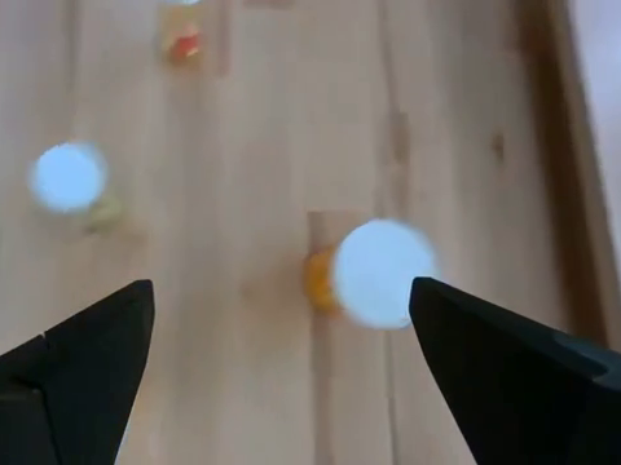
By how much, and which way, is the orange bottle at column 374, row 274 off to the side of the gripper? [m]
right 0.039 metres
camera to the orange bottle at column 374, row 274 distance pls
[m]
0.171 metres
